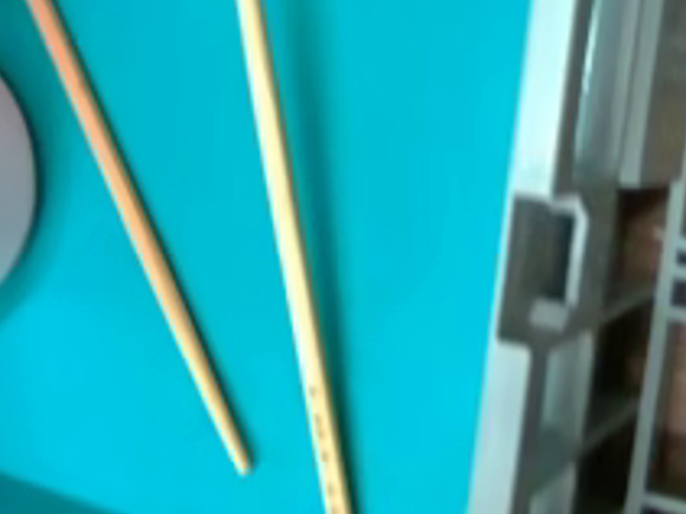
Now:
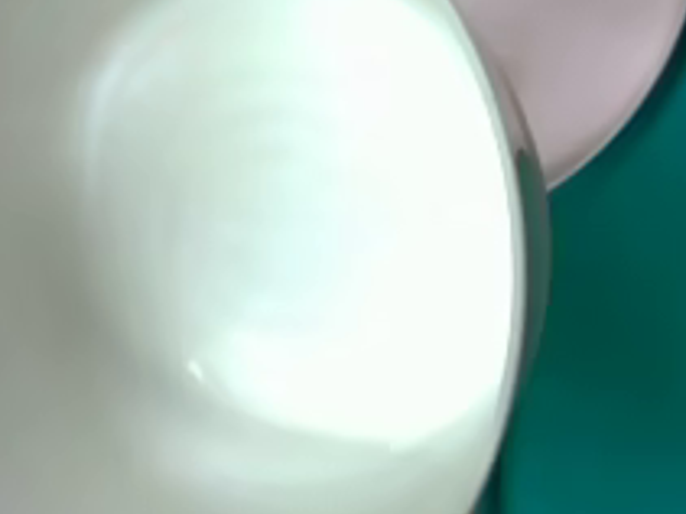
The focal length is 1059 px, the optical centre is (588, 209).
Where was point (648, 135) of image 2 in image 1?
out of view
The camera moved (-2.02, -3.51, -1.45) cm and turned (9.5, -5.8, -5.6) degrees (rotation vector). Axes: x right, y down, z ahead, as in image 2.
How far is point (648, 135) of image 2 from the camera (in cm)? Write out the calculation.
In image 1: out of view, so can't triangulate
Depth ≈ 33.5 cm
